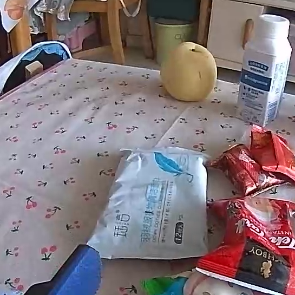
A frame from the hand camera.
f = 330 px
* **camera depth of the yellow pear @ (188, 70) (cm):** 43.0
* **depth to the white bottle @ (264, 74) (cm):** 36.4
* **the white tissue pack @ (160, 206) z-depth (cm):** 27.8
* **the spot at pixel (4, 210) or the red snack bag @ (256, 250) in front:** red snack bag @ (256, 250)
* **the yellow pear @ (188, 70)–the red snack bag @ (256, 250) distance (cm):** 28.5
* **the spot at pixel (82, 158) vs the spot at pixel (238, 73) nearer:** spot at pixel (82, 158)
